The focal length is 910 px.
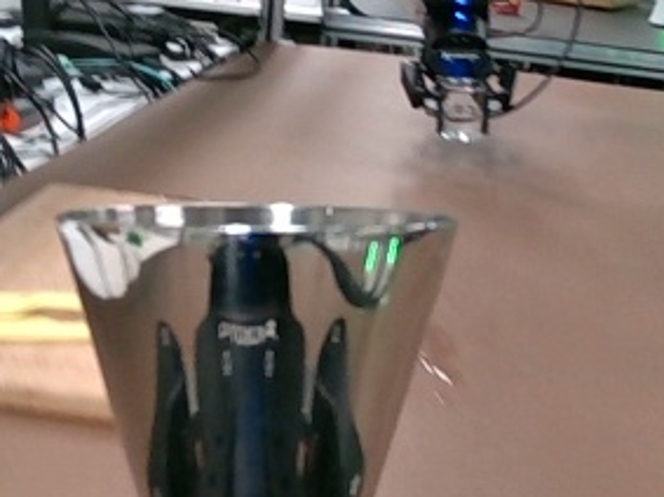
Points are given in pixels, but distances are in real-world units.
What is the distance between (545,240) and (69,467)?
52.0 cm

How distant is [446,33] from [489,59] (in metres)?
0.061

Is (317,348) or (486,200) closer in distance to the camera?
(317,348)

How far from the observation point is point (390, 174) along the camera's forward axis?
0.993m

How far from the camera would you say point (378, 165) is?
1.020 metres

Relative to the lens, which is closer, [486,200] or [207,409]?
[207,409]

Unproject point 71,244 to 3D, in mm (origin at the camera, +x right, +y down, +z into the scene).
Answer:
(-30, 0, 105)

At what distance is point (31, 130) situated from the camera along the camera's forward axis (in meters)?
1.022

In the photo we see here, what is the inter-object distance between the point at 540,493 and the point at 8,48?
86.2cm

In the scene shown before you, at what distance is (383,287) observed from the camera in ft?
0.327

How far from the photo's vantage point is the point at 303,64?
61.70 inches

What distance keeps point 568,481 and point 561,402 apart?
0.273 ft

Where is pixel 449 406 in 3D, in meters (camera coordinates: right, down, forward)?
(0.070, 0.094, 0.549)

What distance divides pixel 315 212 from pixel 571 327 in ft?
1.874

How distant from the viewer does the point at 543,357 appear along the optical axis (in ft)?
2.036

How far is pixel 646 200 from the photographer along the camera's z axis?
0.991 m

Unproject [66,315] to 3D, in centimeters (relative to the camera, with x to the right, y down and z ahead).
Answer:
(-16.3, 4.1, 56.0)

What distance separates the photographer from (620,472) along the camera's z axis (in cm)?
50.1

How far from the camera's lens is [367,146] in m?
1.094
